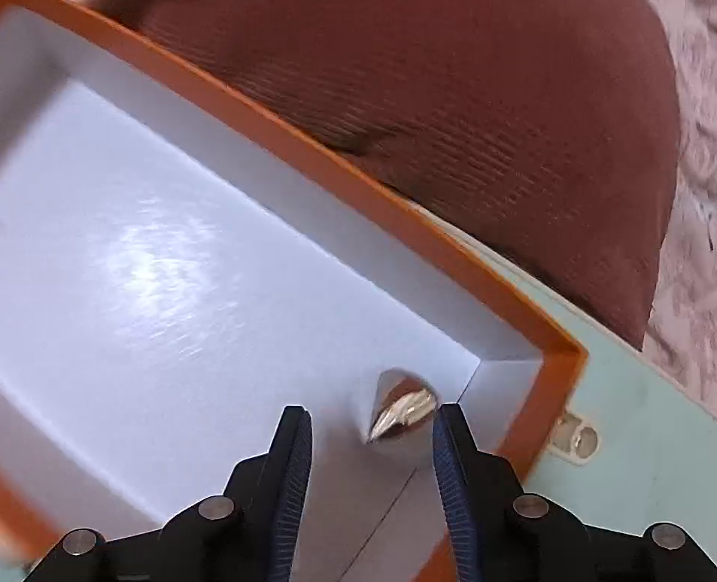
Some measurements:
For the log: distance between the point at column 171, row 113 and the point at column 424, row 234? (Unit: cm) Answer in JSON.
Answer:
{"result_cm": 9.5}
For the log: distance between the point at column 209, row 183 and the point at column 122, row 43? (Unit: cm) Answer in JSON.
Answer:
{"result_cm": 6.5}
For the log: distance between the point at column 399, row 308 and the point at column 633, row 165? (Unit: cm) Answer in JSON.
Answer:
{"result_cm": 11.2}
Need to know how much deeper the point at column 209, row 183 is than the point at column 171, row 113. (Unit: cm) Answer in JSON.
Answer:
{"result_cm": 2.6}
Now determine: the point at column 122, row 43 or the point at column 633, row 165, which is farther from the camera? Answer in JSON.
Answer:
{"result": "point at column 633, row 165"}
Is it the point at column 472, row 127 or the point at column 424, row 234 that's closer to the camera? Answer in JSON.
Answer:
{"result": "point at column 424, row 234"}
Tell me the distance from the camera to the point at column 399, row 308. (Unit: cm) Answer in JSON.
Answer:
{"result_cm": 17.0}
